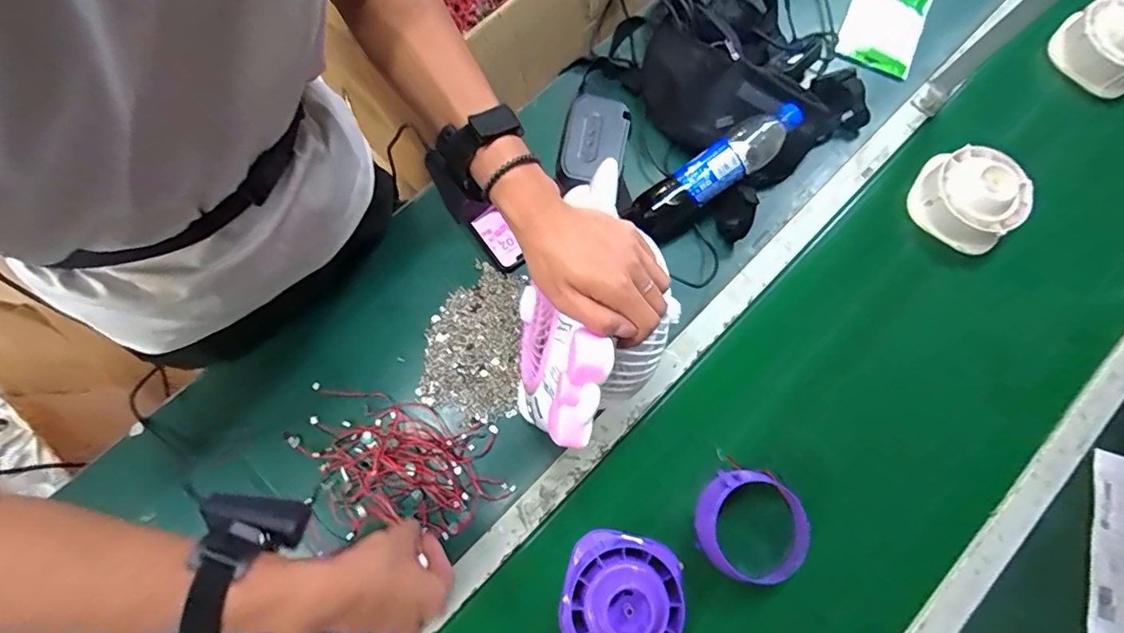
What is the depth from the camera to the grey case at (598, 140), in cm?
58.5
